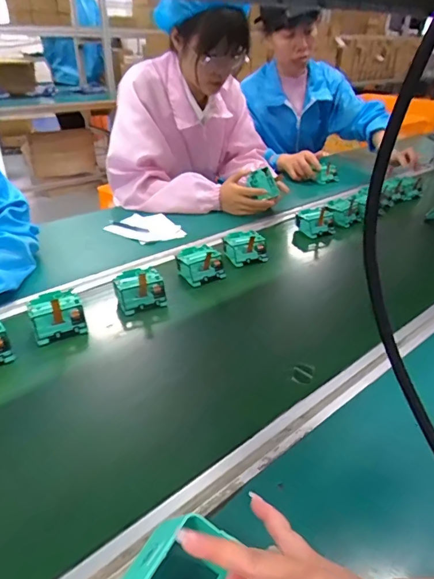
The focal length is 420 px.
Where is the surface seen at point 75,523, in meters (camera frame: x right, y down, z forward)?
(-0.205, 0.338, 0.611)

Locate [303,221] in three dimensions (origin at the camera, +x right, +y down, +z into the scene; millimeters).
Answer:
(191, -149, 933)

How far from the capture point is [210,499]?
410mm

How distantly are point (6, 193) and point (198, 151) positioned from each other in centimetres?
53.3

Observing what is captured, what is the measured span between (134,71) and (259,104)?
1.759ft

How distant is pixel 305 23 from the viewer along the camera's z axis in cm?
117.7

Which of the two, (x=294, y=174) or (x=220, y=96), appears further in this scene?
(x=294, y=174)

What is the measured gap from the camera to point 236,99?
1.151 meters

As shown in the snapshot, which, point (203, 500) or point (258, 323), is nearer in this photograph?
point (203, 500)

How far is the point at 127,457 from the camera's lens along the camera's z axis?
65.1 cm

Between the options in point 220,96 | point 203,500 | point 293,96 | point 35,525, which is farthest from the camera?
point 293,96

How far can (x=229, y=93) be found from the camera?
3.671 feet

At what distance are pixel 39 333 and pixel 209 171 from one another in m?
0.747

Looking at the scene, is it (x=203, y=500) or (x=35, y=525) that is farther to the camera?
(x=35, y=525)

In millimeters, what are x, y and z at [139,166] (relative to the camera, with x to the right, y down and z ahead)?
(-186, -295, 1015)

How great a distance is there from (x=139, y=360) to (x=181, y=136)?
0.692 metres

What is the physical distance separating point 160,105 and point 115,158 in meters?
0.181

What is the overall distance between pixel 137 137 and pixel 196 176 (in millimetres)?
174

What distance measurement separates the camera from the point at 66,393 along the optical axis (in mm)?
624

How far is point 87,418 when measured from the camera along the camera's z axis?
635mm

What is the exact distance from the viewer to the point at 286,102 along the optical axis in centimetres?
139.2

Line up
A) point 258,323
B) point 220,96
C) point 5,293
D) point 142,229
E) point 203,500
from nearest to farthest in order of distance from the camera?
point 203,500
point 5,293
point 258,323
point 142,229
point 220,96

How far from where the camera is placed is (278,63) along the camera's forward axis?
136.1cm
